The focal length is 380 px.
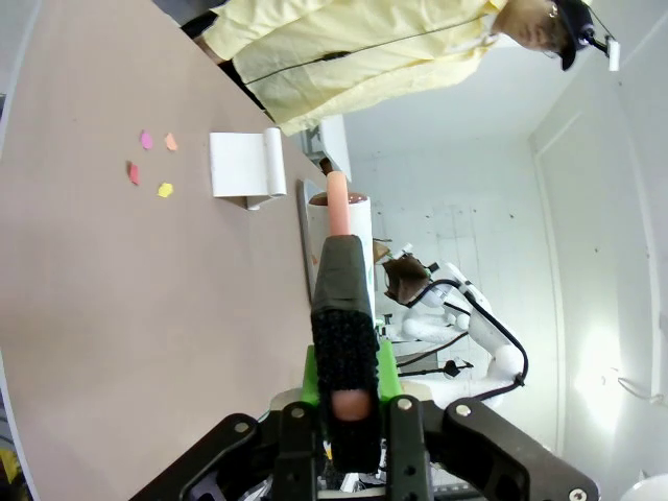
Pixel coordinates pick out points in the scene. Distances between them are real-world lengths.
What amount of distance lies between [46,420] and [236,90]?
623 mm

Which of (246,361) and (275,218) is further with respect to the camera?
(275,218)

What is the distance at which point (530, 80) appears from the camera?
2535 mm

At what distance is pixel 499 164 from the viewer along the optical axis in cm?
368.4

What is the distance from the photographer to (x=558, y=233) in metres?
3.311

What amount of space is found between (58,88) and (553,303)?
4095 mm

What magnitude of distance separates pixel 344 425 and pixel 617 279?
2.947 metres

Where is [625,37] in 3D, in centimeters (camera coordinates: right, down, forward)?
(174.2, -142.3, 149.1)

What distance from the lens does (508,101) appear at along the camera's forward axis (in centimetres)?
290.3

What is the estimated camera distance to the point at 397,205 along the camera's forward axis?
12.743ft

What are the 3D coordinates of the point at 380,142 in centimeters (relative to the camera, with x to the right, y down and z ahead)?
(42.1, -135.6, 384.4)

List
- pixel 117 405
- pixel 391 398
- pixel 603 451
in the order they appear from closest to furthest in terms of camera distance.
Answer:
pixel 391 398
pixel 117 405
pixel 603 451

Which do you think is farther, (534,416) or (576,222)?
(534,416)

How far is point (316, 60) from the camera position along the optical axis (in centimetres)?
82.8

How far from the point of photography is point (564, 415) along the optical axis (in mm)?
3269

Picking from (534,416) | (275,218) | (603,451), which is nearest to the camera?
(275,218)

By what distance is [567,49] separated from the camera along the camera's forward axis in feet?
2.357

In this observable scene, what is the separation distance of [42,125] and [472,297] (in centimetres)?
127.3

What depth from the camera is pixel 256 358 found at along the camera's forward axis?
60.3 cm

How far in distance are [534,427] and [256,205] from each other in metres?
3.987

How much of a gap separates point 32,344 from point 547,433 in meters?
4.359

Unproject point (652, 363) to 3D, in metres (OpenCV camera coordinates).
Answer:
(1.992, 0.600, 1.764)

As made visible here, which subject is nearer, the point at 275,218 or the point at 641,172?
the point at 275,218
